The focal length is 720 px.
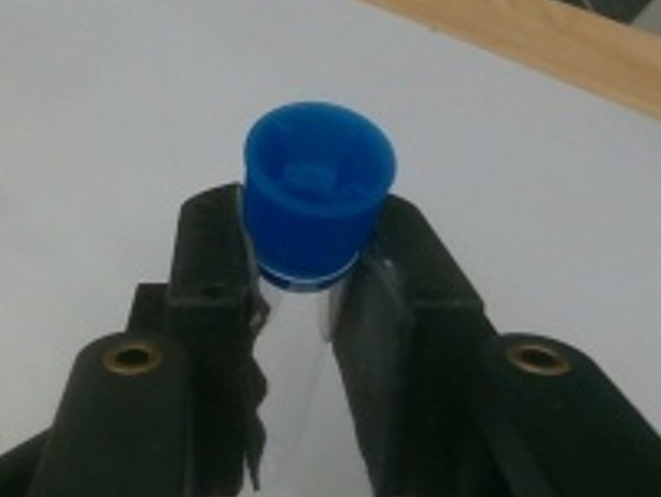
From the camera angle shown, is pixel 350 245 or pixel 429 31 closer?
pixel 350 245

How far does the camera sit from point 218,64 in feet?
1.173

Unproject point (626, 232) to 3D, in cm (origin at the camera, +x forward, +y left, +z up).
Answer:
(30.3, -11.5, 0.7)

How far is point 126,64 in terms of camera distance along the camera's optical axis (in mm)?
354

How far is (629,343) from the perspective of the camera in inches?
10.63

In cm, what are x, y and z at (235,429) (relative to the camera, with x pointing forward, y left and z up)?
(7.2, 1.0, -1.8)

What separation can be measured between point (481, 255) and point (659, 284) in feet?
0.210

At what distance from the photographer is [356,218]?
2.73 inches

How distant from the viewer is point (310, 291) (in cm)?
7.9

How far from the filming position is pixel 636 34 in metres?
0.424

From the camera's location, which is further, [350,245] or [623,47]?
[623,47]

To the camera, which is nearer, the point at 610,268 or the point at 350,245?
the point at 350,245

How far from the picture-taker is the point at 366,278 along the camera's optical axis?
0.079m

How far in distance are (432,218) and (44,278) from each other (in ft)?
0.518

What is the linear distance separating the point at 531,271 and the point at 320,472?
0.115 metres

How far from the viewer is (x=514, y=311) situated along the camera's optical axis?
27.6cm

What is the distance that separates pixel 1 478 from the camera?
5.8cm

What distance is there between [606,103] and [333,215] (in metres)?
0.319

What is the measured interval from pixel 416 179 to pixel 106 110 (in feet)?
0.490

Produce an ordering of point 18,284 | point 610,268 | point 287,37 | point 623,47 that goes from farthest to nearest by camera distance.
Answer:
point 623,47 > point 287,37 > point 610,268 > point 18,284

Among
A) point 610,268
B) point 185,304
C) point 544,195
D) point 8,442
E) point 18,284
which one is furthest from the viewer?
point 544,195

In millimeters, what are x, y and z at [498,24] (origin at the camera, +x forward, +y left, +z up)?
(426, -95, 130)

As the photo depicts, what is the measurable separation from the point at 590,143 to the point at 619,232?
51 mm
